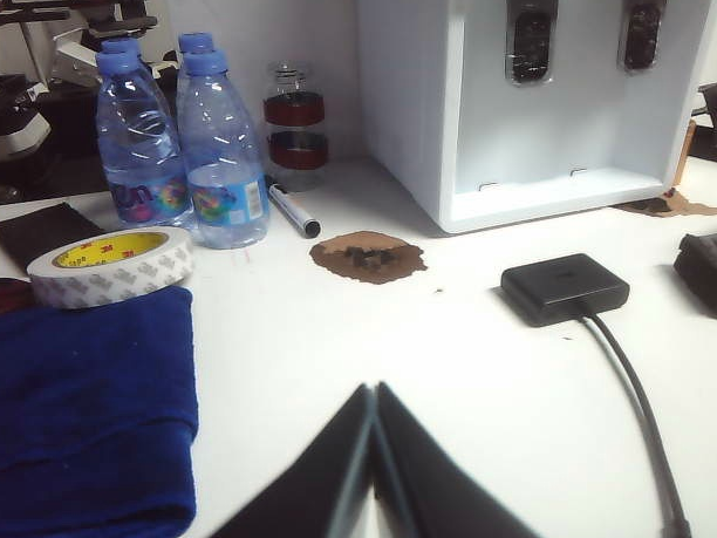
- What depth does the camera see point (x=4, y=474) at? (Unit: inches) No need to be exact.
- ~10 inches
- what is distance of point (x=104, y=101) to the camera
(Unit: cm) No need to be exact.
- ~45 centimeters
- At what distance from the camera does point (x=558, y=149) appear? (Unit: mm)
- ~523 millimeters
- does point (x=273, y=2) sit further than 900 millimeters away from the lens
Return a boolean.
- false
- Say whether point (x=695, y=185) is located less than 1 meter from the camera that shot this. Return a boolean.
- true
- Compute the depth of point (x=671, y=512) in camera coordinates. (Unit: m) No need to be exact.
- ~0.24 meters
